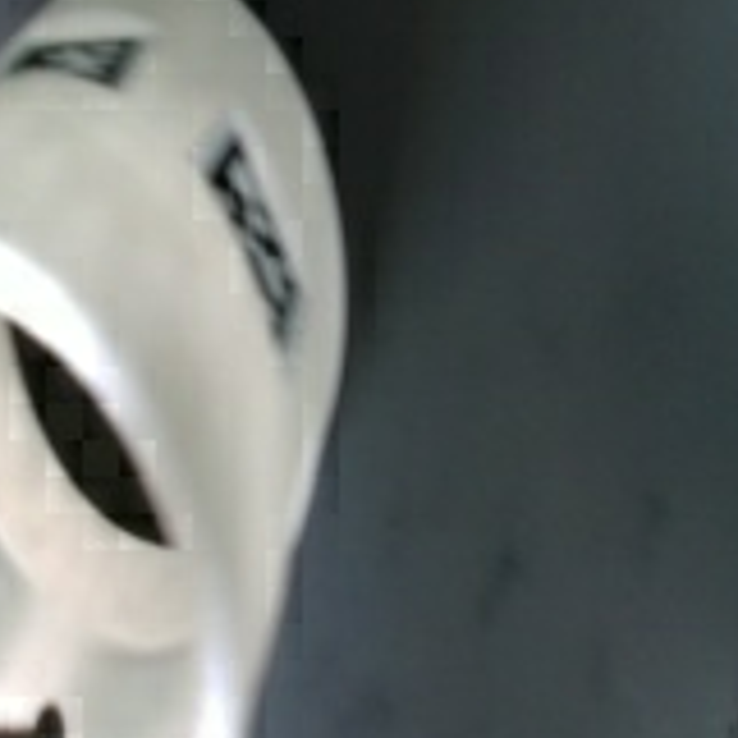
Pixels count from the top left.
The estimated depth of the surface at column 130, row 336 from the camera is 10.6 cm.
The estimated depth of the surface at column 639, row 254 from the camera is 18.6 cm.
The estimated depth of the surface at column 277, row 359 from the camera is 13.6 cm.
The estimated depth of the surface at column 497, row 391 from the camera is 19.1 cm.
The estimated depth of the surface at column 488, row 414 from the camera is 19.2 cm.
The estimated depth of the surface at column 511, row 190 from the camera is 18.2 cm.
